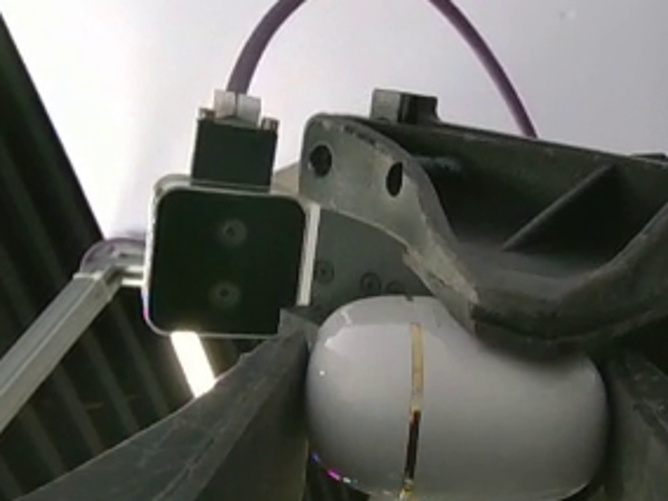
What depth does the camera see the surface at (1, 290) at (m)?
2.964 m
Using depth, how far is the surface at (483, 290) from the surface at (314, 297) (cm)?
11.9 cm
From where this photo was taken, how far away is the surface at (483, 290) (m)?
0.126 m
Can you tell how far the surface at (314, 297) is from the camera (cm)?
24.2 cm
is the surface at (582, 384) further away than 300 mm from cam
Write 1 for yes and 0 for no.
0
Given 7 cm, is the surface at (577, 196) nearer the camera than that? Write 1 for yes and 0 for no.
0
